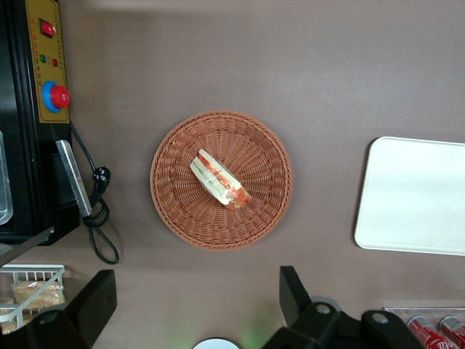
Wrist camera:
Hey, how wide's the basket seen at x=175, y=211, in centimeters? It's about 29.3 centimeters across.
